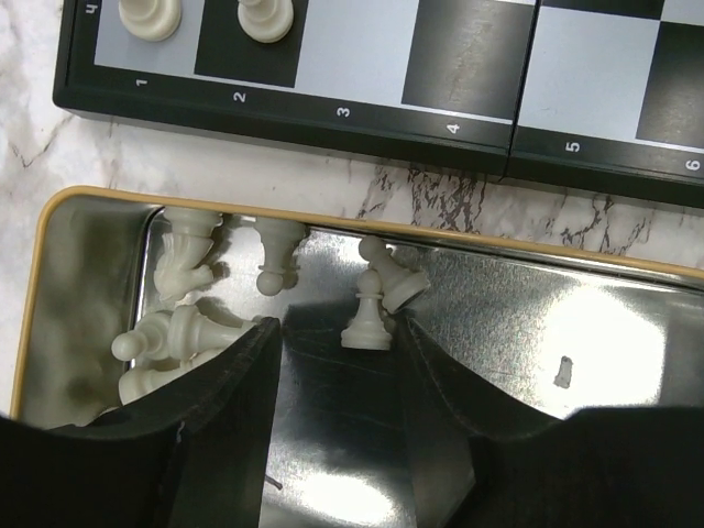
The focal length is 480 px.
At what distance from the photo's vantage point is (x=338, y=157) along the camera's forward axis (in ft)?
0.51

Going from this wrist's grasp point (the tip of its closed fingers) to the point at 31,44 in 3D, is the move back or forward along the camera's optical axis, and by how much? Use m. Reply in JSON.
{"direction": "forward", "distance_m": 0.021}

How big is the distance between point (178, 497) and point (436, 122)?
0.368ft

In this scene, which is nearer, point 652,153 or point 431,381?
point 431,381

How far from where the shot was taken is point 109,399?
161 mm

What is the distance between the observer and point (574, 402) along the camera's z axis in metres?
0.14

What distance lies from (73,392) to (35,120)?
0.322 feet

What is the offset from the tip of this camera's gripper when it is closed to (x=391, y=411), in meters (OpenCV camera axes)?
(0.017, 0.028, 0.006)

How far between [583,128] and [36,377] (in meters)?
0.16

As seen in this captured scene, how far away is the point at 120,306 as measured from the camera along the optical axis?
15.7cm

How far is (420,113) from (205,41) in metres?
0.07

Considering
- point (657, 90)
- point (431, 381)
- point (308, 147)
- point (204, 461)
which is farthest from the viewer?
point (308, 147)

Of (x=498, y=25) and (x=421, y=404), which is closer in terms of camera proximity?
(x=421, y=404)

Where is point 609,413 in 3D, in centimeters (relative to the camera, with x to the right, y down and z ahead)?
(1.9, 1.1, 3.4)

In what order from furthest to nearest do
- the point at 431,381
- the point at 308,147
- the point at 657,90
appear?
the point at 308,147, the point at 657,90, the point at 431,381

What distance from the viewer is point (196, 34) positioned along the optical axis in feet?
0.47

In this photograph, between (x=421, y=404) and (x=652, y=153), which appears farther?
(x=652, y=153)

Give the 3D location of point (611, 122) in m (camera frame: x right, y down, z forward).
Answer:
(0.071, -0.039, 0.128)

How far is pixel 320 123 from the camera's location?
140 millimetres

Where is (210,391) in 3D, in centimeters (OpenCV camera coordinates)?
(-2.6, 2.4, 8.9)

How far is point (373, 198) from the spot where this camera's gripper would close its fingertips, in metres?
0.04

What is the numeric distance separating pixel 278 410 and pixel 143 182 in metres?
0.09

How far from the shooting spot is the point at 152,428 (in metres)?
0.07

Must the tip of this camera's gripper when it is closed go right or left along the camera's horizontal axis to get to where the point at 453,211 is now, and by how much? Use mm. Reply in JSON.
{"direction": "right", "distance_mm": 36}

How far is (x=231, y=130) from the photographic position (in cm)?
14.6

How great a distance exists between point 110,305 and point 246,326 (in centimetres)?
4.4

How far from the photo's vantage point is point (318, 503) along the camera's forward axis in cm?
15.9
